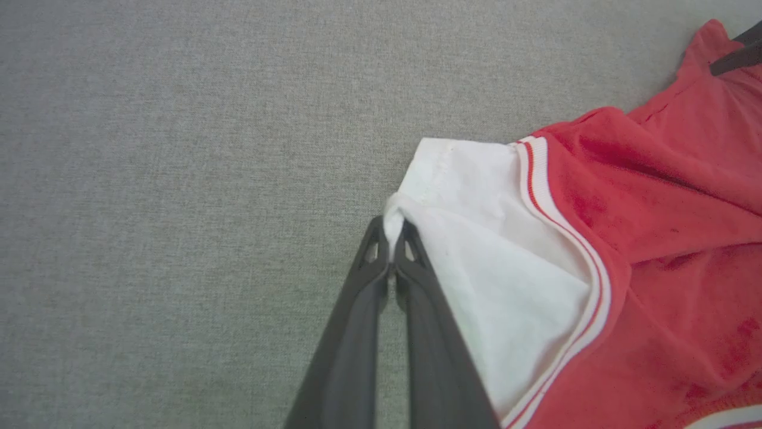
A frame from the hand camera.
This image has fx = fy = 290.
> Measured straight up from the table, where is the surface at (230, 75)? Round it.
Its height is 0 cm.
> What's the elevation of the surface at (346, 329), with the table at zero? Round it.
Its height is 8 cm.
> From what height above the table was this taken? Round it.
It's 15 cm up.
